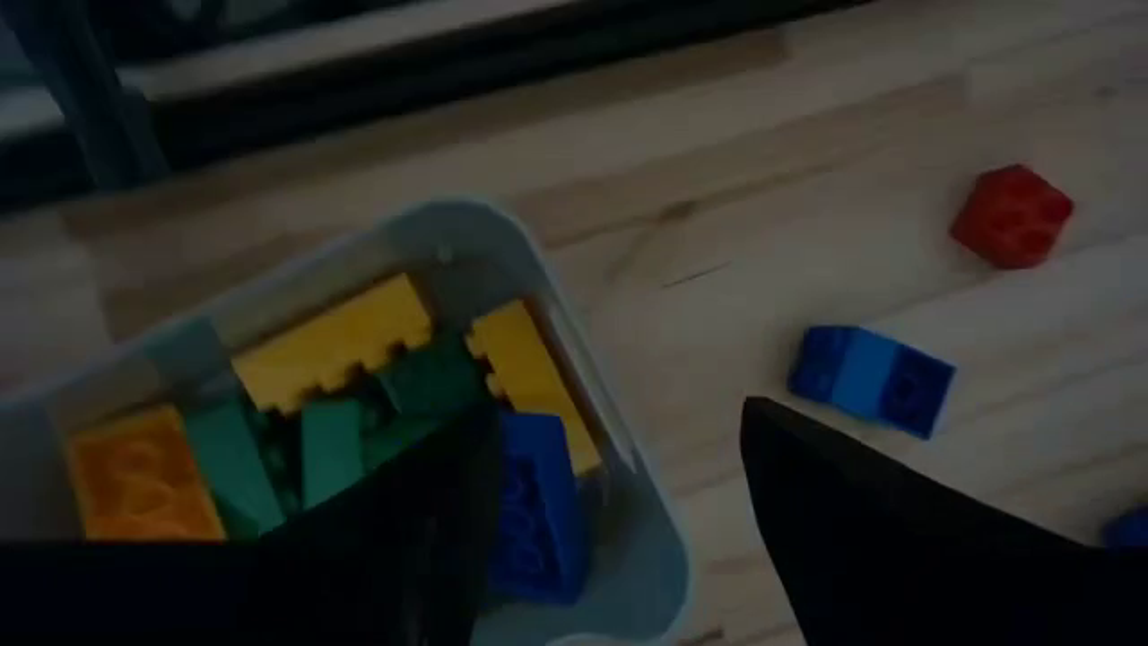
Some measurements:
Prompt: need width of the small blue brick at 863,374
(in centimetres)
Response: A gripper closing on the small blue brick at 863,374 needs an opening of about 3.1 centimetres.

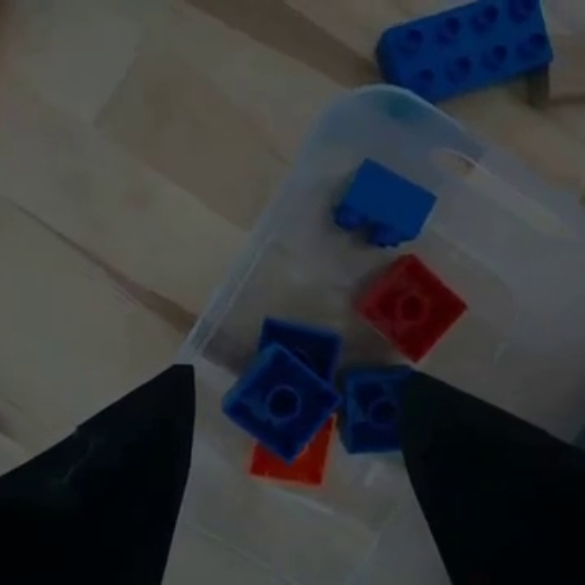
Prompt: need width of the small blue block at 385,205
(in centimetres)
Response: A gripper closing on the small blue block at 385,205 needs an opening of about 3.1 centimetres.

